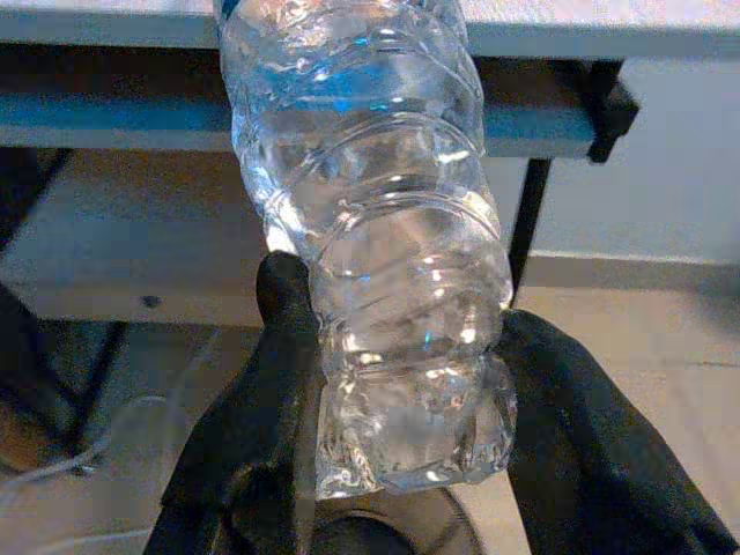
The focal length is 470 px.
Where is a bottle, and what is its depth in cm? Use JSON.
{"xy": [355, 95], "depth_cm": 10.0}
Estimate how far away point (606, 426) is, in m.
0.063
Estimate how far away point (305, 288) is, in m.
0.098
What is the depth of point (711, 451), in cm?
80.5
